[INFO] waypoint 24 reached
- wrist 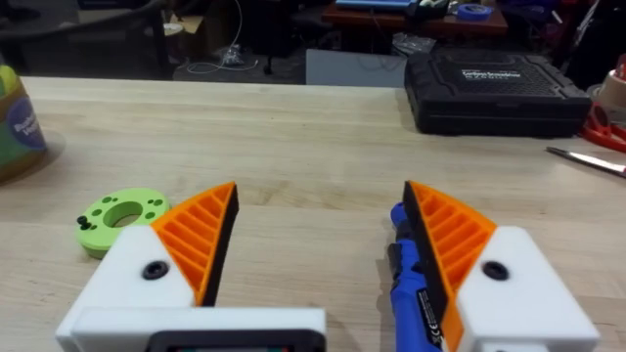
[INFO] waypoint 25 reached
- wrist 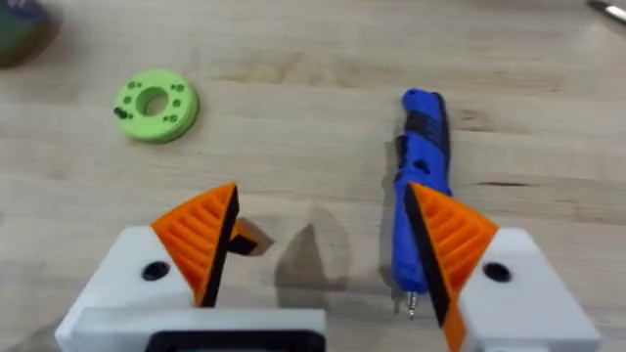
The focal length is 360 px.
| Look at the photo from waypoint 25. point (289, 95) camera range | 41.6 centimetres |
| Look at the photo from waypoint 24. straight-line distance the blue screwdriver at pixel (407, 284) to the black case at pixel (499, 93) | 33.1 centimetres |
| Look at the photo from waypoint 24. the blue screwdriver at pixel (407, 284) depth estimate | 28.3 centimetres |
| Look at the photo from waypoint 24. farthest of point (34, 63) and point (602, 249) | point (34, 63) |
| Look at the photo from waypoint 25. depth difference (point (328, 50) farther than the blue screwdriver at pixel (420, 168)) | 9.0 centimetres |
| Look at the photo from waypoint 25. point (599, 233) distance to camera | 35.3 centimetres |
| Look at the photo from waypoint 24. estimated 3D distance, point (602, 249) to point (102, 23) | 125.4 centimetres |
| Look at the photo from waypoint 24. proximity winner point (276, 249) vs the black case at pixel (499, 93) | point (276, 249) |
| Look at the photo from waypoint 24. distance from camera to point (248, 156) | 48.1 centimetres |
